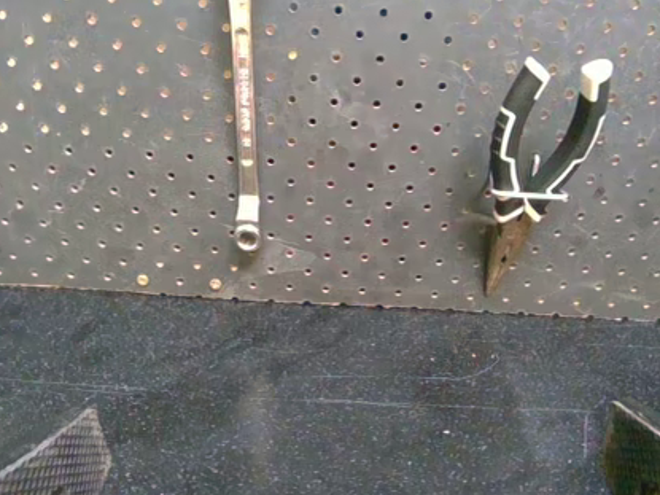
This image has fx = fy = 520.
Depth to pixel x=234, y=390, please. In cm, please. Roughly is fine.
Around 30 cm.
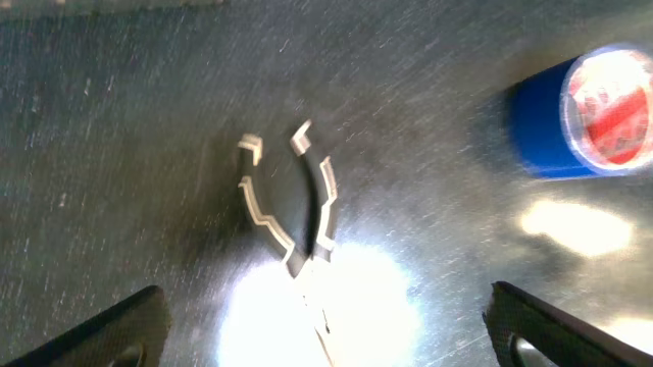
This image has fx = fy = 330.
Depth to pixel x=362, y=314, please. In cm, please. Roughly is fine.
Around 23 cm.
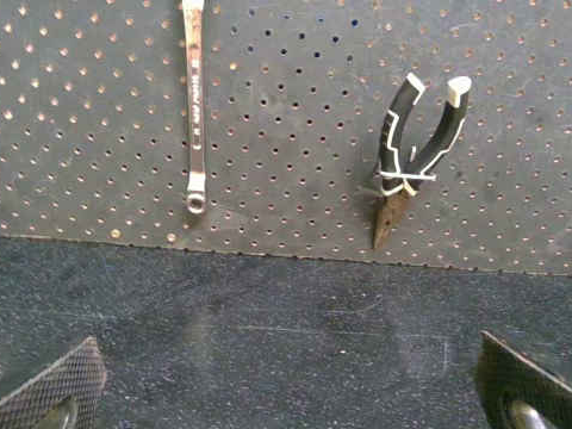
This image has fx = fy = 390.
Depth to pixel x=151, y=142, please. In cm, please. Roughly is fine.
Around 33 cm.
